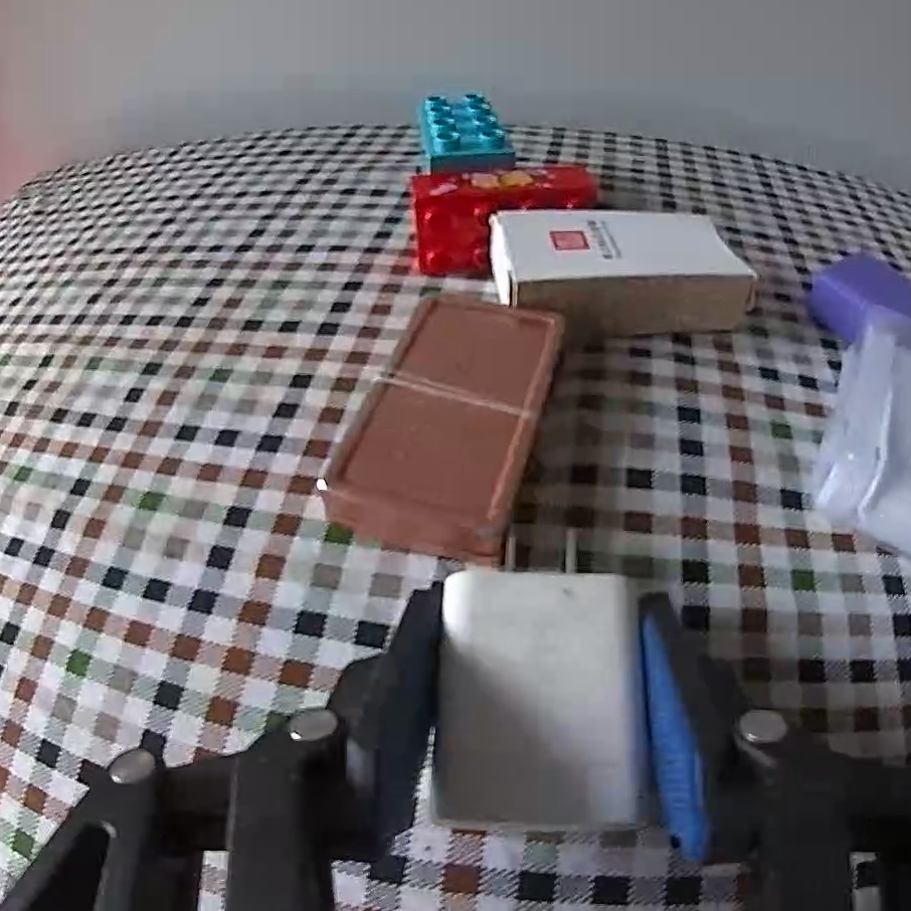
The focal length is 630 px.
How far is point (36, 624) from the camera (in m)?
0.152
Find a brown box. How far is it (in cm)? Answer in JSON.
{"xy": [430, 461], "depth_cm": 17.3}
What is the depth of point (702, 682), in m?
0.090
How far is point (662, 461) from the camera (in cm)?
20.9
